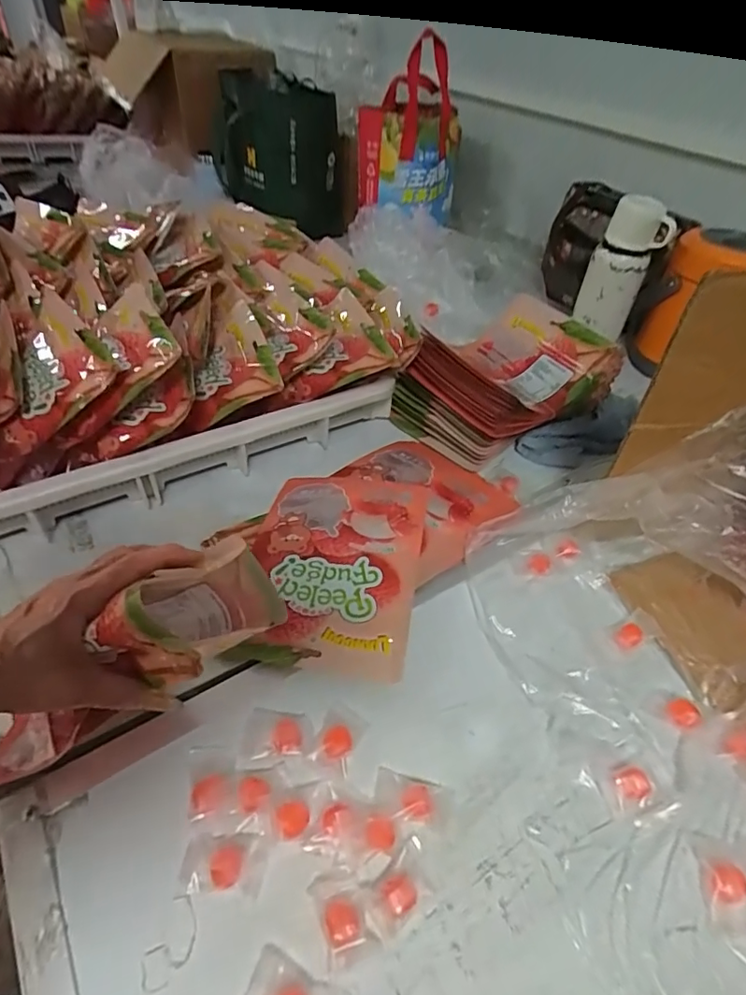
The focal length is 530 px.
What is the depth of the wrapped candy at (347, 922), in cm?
31.2
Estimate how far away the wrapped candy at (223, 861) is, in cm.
32.8
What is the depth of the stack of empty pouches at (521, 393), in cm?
64.1
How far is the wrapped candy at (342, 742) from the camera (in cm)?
38.4
